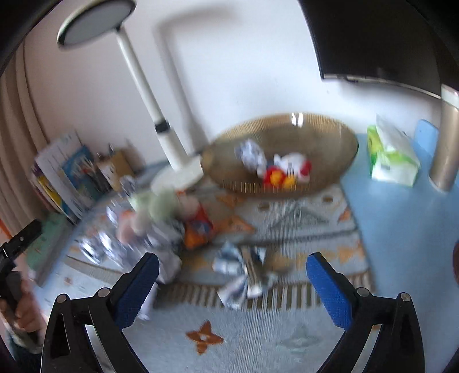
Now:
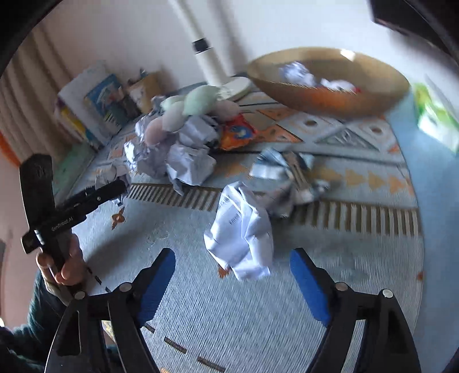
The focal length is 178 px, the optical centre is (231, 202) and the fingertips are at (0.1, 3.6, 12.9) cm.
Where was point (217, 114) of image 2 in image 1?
[179, 215]
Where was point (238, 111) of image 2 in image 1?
[197, 206]
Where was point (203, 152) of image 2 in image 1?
[170, 253]
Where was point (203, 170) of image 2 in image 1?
[172, 269]
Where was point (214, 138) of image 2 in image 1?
[178, 239]
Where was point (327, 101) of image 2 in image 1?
[277, 188]
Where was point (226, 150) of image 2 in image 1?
[190, 249]
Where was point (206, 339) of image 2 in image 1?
out of view
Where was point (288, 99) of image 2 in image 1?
[242, 188]
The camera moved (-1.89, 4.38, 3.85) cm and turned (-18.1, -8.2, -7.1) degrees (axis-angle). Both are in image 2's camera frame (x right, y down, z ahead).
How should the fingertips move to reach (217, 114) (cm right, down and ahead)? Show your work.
Match in image 1: (179, 215)
Lens distortion: too large to triangulate
Estimated depth ~ 20.8 cm
Right of the camera ~ -1.8 cm
Down from the camera ~ -11.2 cm
Offset = (right, down, depth) - fingertips = (-1.8, -11.2, 20.8) - (0.1, 3.6, 12.9) = (-1.9, -14.8, 7.9) cm
Would the fingertips close on that exact spot? no
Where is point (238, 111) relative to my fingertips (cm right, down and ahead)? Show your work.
Match in image 1: (197, 206)
Lens distortion: too large to triangulate
Estimated depth ~ 21.8 cm
Right of the camera ~ 0.9 cm
Down from the camera ~ -12.3 cm
Offset = (right, down, depth) - fingertips = (0.9, -12.3, 21.8) - (0.1, 3.6, 12.9) = (0.8, -15.9, 8.9) cm
Would the fingertips close on that exact spot? no
